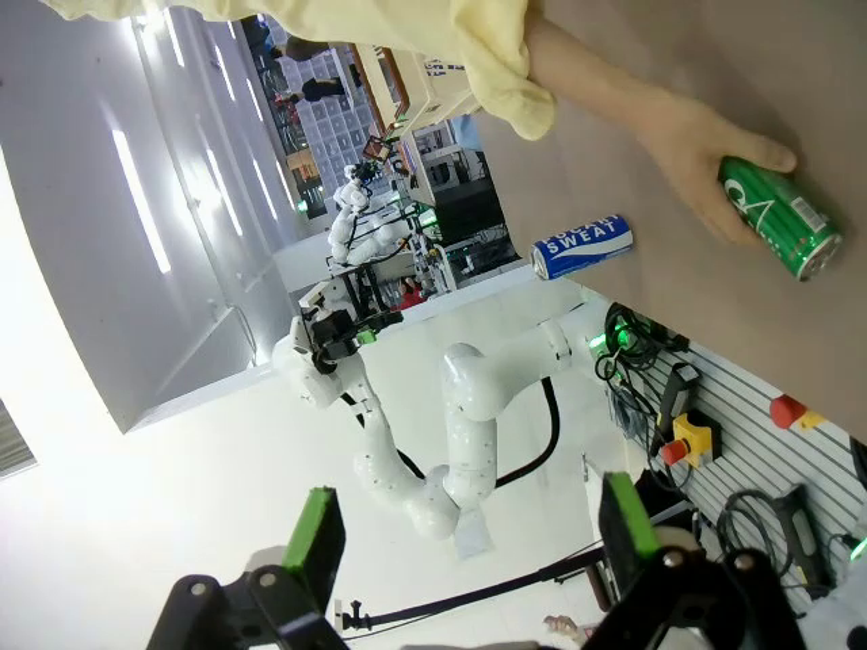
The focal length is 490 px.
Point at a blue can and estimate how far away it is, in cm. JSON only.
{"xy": [581, 248], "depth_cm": 59.8}
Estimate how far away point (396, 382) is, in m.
2.025
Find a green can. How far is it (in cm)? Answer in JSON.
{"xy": [779, 217], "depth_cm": 28.8}
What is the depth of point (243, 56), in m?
6.008
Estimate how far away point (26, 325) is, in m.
1.684
